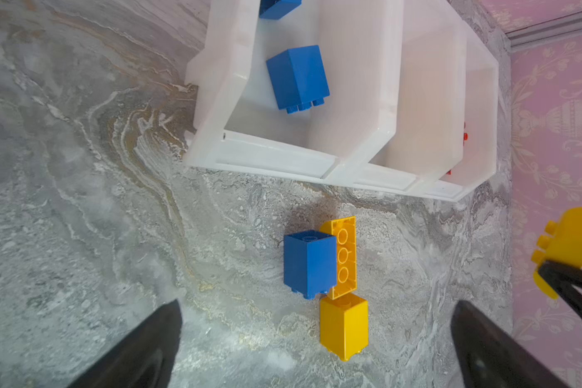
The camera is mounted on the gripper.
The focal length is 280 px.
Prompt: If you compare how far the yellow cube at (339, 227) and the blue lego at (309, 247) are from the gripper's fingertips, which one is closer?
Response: blue lego

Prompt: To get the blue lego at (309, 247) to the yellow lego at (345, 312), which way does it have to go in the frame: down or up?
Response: down

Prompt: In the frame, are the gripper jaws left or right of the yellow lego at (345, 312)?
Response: left

